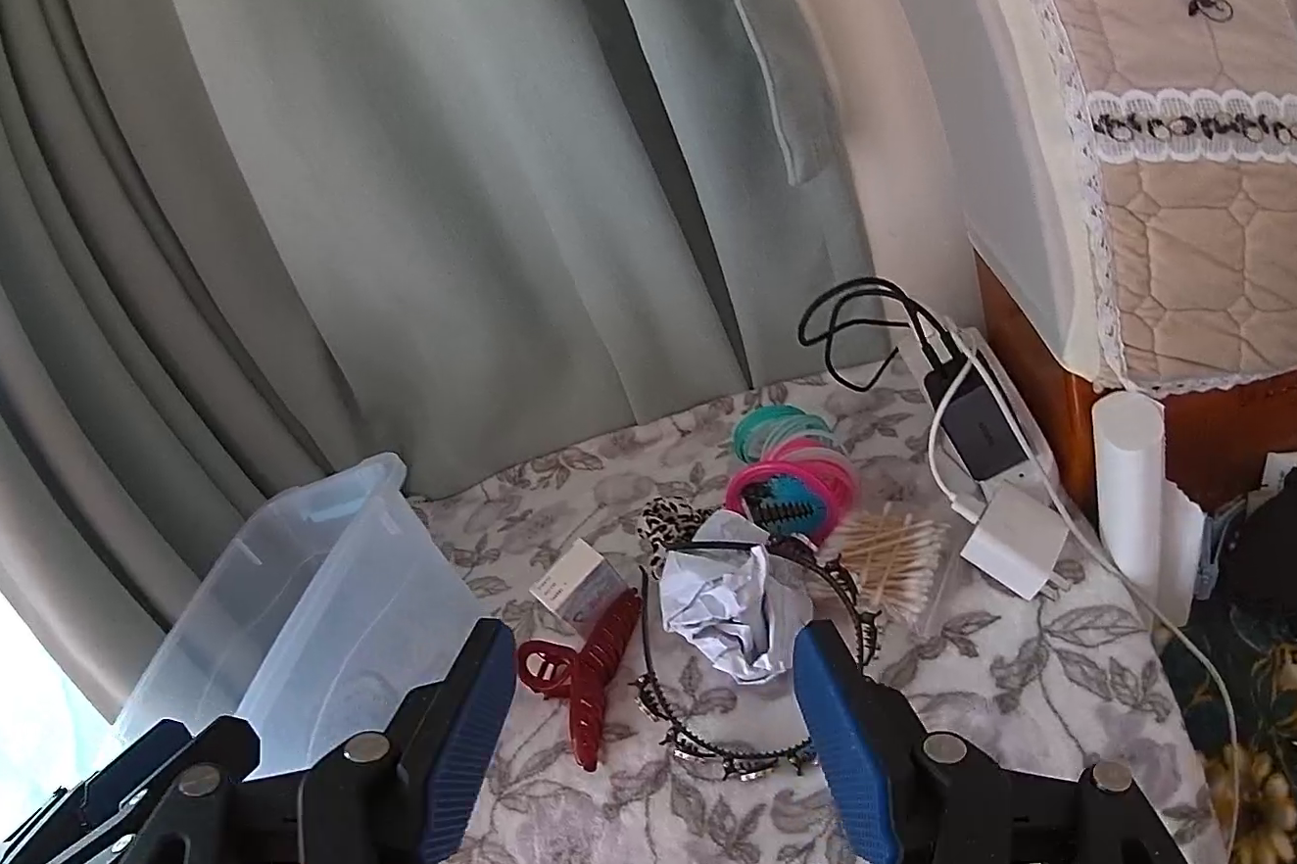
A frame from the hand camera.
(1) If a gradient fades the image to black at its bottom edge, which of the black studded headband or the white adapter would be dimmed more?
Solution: the black studded headband
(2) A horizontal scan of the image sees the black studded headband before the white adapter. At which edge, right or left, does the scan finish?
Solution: right
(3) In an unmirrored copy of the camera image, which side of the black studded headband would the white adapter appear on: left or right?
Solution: right
